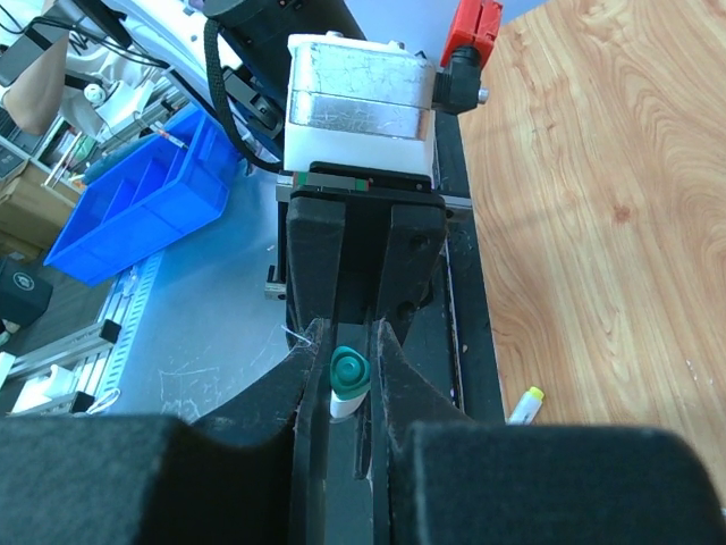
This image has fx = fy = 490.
Q: How far away does the spot at pixel x=18, y=214 sit from the point where this was shot? In cm, please. A rough figure will do.
A: about 351 centimeters
Q: the camera and the spot at pixel x=301, y=73 more than 8 centimeters apart? True or false?
A: true
Q: Out of the spot at pixel x=439, y=400 and the spot at pixel x=169, y=166, which is closer in?
A: the spot at pixel x=439, y=400
